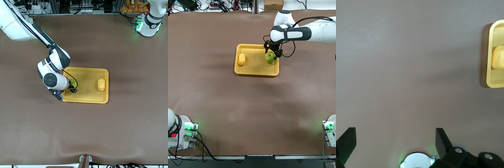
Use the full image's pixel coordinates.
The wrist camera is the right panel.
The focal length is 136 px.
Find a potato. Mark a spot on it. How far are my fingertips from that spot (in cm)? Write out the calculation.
Where the fingertips would meet: pixel (396, 136), depth ≈ 16.4 cm
Potato: pixel (501, 57), depth ≈ 51.5 cm
Ahead = object depth − fingertip depth = 51.5 − 16.4 = 35.1 cm
Right of the fingertips ≈ 38.0 cm
Down from the fingertips ≈ -16.8 cm
Total distance = √(ahead² + right² + down²) = √(35.1² + 38.0² + (-16.8)²) = 54.4 cm
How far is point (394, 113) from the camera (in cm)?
64.5
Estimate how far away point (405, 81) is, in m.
0.597
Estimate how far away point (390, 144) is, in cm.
69.8
